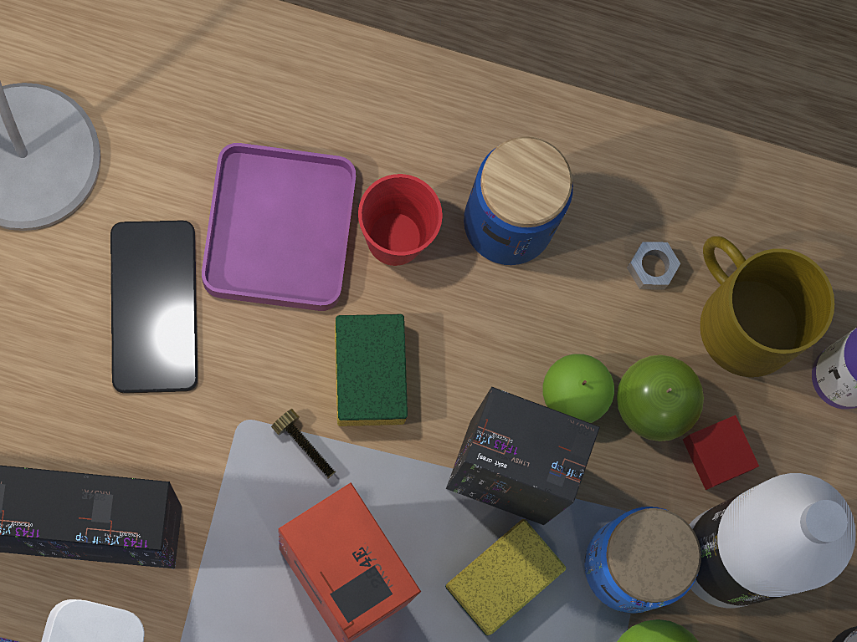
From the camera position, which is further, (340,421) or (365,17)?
(365,17)

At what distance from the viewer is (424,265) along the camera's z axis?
170.1 centimetres

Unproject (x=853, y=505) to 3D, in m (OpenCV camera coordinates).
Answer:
(0.372, 0.162, 1.685)

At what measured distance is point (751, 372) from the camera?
1.679m

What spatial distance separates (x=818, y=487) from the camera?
1425 millimetres

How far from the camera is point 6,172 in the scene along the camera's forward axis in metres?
1.672

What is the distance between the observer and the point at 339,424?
165.5 centimetres

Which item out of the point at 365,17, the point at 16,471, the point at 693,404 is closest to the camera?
the point at 16,471

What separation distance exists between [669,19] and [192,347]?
1.215 m

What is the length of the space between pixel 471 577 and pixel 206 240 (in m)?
0.369

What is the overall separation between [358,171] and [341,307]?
12.5cm

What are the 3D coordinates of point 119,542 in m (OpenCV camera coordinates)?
(-0.234, 0.168, 1.455)

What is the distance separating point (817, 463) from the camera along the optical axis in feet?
5.545

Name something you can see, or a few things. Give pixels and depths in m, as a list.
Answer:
- jar [643, 560]: 1.545 m

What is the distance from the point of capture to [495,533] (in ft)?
5.435

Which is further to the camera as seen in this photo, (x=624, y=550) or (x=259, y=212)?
(x=259, y=212)

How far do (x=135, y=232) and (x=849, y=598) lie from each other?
697 mm

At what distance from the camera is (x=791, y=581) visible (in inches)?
56.03
